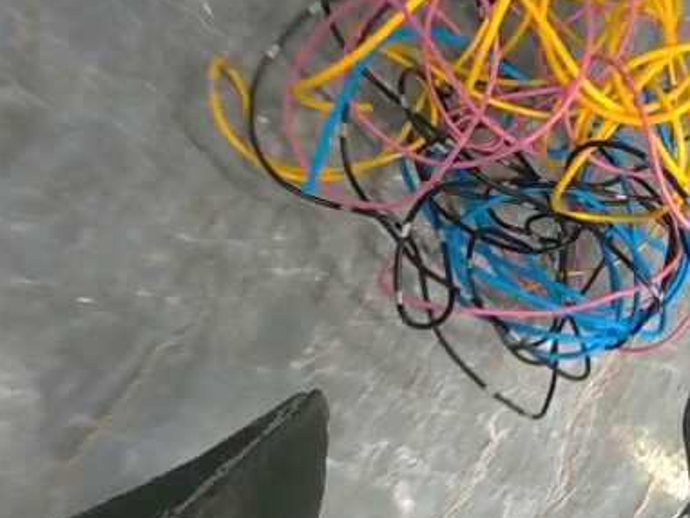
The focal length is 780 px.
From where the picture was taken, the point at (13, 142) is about 0.187 m away.
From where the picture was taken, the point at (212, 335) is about 0.200 m away.
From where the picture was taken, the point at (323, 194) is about 0.205 m away.
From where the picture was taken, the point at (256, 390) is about 0.204 m away.
